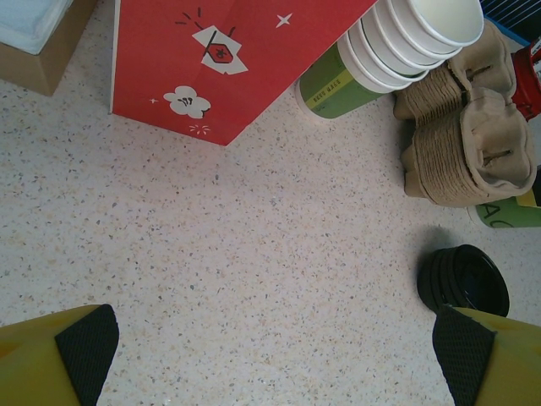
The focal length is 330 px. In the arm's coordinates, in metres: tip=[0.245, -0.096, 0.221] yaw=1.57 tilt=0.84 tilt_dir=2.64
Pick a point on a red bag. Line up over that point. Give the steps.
Red bag: at (201, 65)
Where the gripper would land: (158, 296)
Offset right in the picture: about -0.002 m
Offset up in the picture: about 0.151 m
Picture right, in the arm's axes = (cos(yaw), sin(yaw)) = (cos(1.57), sin(1.57)) = (0.001, 1.000)
Picture up, in the arm's axes = (-sin(yaw), cos(yaw)) = (-1.000, 0.001)
Move = offset right * picture right + offset up * picture up = -0.002 * (0.001, 1.000) + 0.151 * (-1.000, 0.001) = (-0.151, -0.002) m
Goal = tip + move = (0.245, -0.096) + (-0.151, -0.002) = (0.094, -0.098) m
Length of the move = sqrt((-0.151)^2 + (-0.002)^2) = 0.151 m
Lined up already (within 0.02 m)? 0.151 >= 0.02, so no
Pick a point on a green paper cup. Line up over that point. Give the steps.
Green paper cup: at (336, 85)
Where the gripper would land: (158, 296)
Offset right in the picture: about 0.138 m
Offset up in the picture: about 0.198 m
Picture right, in the arm's axes = (cos(yaw), sin(yaw)) = (cos(1.57), sin(1.57)) = (0.001, 1.000)
Picture up, in the arm's axes = (-sin(yaw), cos(yaw)) = (-1.000, 0.001)
Move = offset right * picture right + offset up * picture up = 0.138 * (0.001, 1.000) + 0.198 * (-1.000, 0.001) = (-0.198, 0.138) m
Goal = tip + move = (0.245, -0.096) + (-0.198, 0.138) = (0.047, 0.042) m
Length of the move = sqrt((-0.198)^2 + 0.138^2) = 0.241 m
Lined up already (within 0.02 m)? 0.241 >= 0.02, so no
